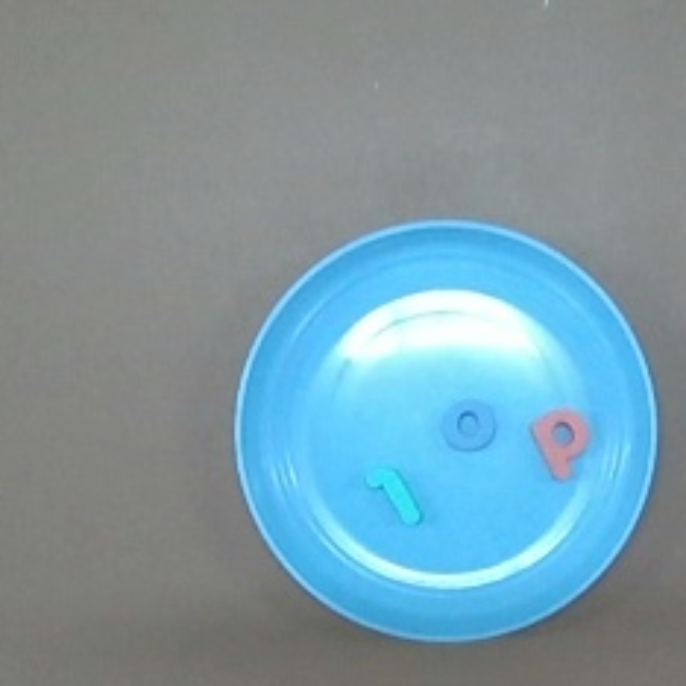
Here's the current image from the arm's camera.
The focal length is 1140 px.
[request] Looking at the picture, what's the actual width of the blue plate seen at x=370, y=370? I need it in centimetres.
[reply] 19.9 cm
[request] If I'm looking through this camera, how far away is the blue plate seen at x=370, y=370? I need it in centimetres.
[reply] 54.9 cm
